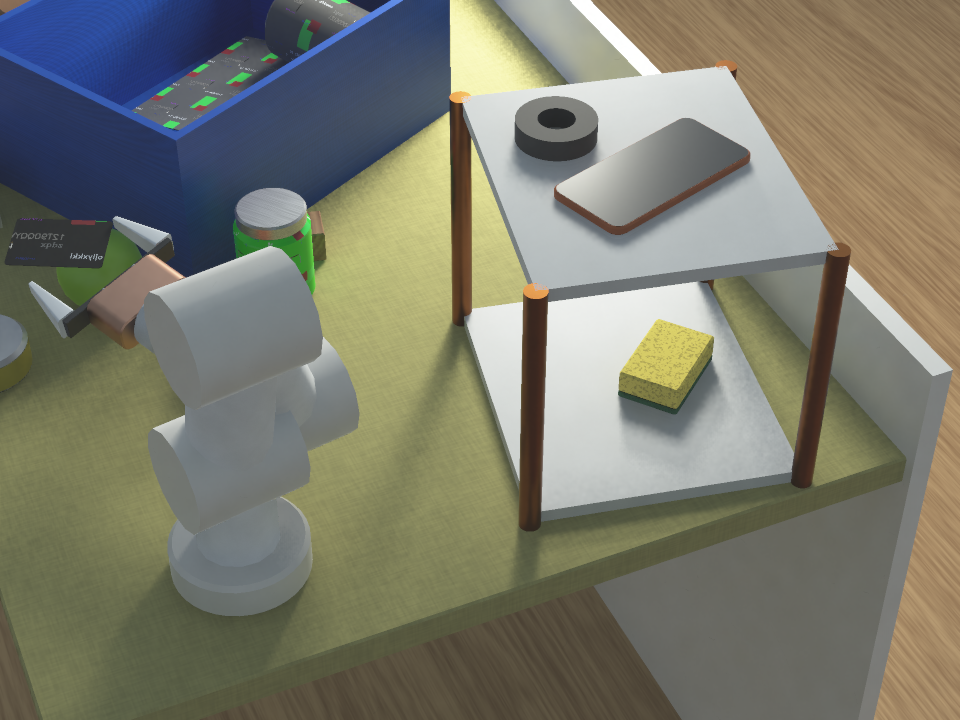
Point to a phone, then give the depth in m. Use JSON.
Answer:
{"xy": [651, 175], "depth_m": 1.450}

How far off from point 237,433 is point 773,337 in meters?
0.597

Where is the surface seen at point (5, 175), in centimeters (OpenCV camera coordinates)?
(-49.3, -19.2, 187.3)

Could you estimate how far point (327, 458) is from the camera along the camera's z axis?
5.158ft

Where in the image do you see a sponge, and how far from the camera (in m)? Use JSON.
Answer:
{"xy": [666, 366], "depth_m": 1.603}

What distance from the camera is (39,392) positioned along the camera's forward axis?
1.638 meters

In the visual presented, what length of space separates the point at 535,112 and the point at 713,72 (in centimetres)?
18.6

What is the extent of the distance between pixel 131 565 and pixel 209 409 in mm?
242

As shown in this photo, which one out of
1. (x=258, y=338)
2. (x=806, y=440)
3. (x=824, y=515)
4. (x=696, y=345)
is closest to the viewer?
(x=258, y=338)

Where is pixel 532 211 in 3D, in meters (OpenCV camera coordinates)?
(0.042, -0.118, 1.427)

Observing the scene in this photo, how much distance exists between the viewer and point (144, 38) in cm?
198.1

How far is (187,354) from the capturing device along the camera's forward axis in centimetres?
122.2

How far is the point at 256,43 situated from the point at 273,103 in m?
0.308

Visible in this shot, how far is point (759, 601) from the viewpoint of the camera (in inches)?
76.22

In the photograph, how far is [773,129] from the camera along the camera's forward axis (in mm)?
3248

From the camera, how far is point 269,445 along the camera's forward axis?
4.468 feet

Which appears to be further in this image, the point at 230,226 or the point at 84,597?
the point at 230,226

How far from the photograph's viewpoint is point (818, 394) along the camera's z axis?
58.03 inches

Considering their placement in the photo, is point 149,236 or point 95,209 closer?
point 149,236
